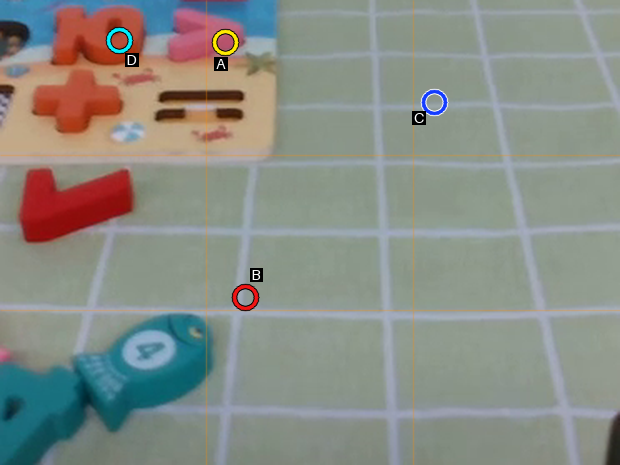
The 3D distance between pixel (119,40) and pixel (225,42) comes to 4.9cm.
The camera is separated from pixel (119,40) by 45.5cm.
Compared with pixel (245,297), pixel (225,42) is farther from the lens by 12.0cm.
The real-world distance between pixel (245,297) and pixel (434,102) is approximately 14.7cm.
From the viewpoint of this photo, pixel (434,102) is 44.3cm away.
